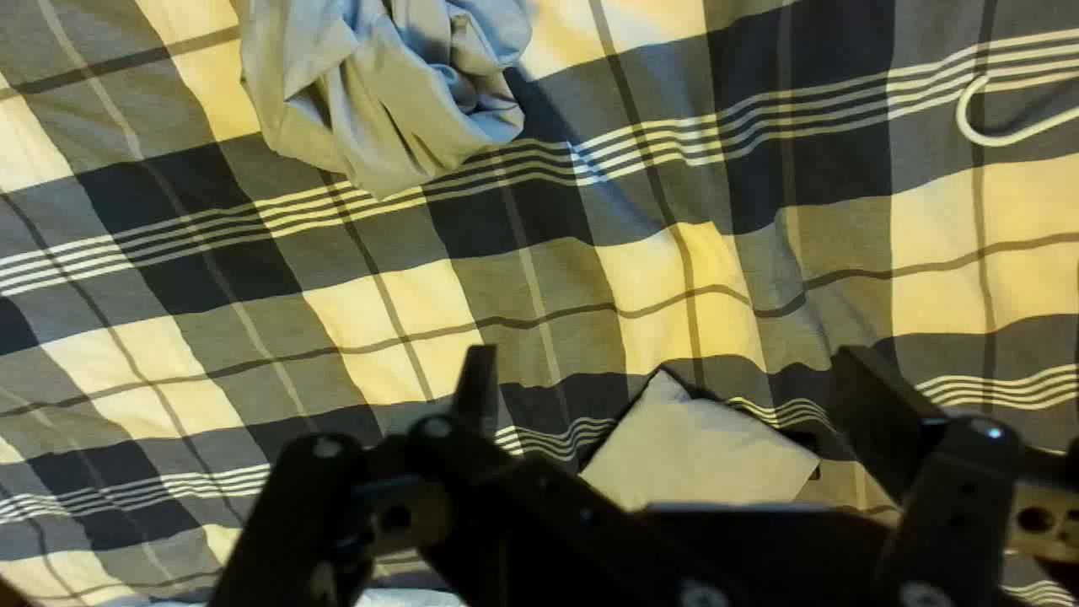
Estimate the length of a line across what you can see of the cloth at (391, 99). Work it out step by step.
True size ≈ 19.5 cm
Edges: (251, 99), (513, 99)
Apparent size = 513 − 251 = 262 px
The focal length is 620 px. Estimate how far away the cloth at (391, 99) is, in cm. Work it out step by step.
Depth = focal length × true size ÷ apparent size = 620 × 19.5 ÷ 262 = 46.1 cm
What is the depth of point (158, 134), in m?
0.547
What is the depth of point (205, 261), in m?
0.613
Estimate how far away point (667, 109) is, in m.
0.497
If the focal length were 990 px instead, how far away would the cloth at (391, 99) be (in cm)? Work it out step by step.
Depth = focal length × true size ÷ apparent size = 990 × 19.5 ÷ 262 = 73.7 cm
